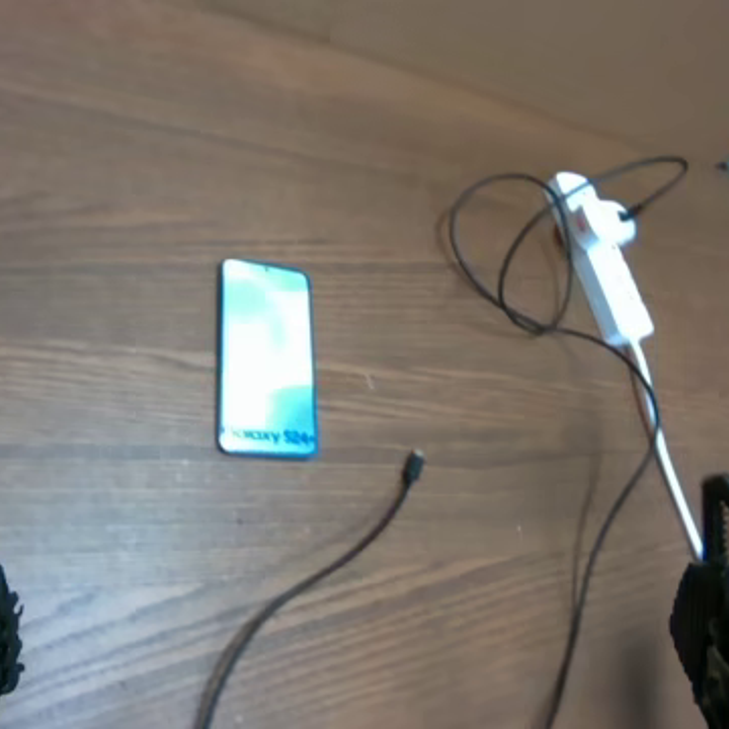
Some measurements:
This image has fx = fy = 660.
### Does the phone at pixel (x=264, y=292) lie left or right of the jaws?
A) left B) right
A

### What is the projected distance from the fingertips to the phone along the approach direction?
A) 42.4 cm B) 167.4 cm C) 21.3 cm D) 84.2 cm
A

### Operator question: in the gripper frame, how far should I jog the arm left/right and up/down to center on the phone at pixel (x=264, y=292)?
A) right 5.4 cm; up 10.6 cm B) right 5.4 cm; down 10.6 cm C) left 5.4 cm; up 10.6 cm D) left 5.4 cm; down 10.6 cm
D

